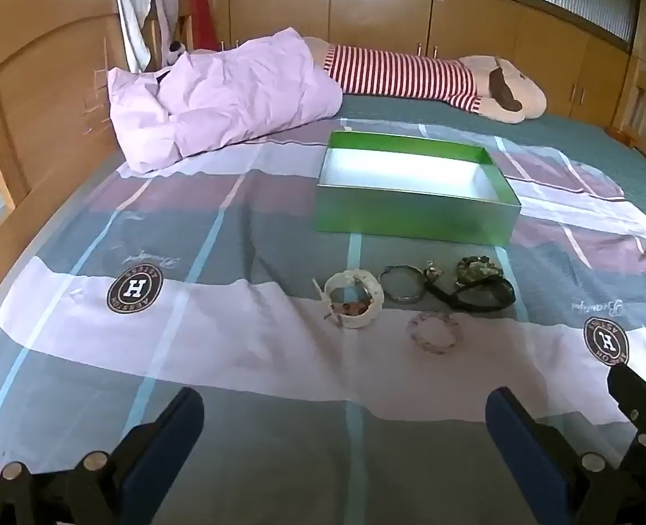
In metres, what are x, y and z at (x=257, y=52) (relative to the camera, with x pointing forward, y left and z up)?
(0.735, 0.170, 0.527)

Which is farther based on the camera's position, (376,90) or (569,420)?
(376,90)

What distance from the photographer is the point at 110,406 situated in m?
0.265

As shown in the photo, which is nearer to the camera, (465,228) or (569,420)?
(569,420)

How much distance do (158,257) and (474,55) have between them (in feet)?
4.453

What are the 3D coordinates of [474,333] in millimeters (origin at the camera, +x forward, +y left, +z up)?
(335, -161, -74)

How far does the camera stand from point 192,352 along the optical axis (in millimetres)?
318

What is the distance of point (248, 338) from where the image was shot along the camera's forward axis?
0.331 m

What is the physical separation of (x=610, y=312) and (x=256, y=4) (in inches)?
55.32

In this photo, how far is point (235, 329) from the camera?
13.41 inches

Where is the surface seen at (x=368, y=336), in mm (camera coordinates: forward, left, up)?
(336, -46, -74)

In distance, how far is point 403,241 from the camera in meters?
0.450

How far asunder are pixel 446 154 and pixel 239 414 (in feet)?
1.716

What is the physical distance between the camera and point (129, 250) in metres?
0.437

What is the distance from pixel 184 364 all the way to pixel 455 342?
27.4cm

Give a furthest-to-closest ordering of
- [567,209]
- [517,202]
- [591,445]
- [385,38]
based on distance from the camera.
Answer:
[385,38] > [567,209] > [517,202] > [591,445]

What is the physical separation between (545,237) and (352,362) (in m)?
0.379

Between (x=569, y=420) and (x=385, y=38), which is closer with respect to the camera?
(x=569, y=420)

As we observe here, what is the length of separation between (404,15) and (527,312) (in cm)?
121.7

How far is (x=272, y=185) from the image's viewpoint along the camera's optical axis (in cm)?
56.1

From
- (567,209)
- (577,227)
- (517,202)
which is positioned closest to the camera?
(517,202)

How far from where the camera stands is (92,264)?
41.6 centimetres

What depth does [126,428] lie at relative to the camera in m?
0.249
